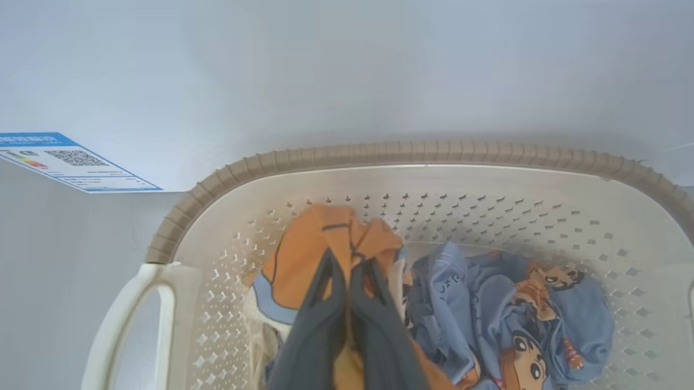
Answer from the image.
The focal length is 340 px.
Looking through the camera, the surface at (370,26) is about 0.107m away.
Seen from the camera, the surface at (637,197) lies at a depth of 0.173m.
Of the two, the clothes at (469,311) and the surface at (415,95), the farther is the clothes at (469,311).
